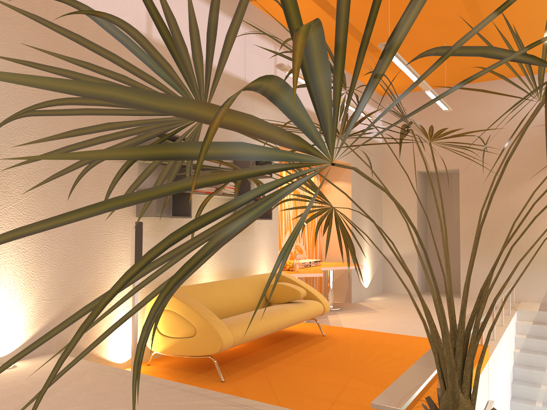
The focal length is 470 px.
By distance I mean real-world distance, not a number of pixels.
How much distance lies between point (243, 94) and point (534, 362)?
237 inches

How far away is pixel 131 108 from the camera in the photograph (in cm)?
146

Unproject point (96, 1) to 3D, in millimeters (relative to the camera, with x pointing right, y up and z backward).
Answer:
(-1519, 1748, -4063)

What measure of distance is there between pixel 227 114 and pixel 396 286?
33.3 ft

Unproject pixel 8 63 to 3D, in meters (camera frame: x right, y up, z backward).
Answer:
(-1.90, 1.02, -3.41)

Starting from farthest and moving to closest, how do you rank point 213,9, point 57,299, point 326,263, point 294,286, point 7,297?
point 326,263 > point 294,286 > point 57,299 > point 7,297 > point 213,9

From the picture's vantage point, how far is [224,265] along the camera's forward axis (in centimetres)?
552

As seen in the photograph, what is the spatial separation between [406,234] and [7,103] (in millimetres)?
8290

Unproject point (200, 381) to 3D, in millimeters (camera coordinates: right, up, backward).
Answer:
(-599, -1455, -3893)

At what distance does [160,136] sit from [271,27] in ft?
9.43

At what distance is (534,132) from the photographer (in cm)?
888

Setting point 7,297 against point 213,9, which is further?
point 7,297

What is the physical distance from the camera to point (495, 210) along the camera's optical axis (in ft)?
30.1

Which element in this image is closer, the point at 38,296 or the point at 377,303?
the point at 38,296

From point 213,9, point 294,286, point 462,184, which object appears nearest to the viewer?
point 213,9

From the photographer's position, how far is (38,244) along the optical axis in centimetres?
358

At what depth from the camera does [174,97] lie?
0.41m

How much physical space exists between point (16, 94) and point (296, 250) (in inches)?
219

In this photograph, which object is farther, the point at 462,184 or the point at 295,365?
the point at 462,184

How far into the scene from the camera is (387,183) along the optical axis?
10320mm

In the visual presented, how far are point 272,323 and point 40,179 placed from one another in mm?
2370

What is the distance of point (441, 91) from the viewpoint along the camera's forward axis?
32.1 ft

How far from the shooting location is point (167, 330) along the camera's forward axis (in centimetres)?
414
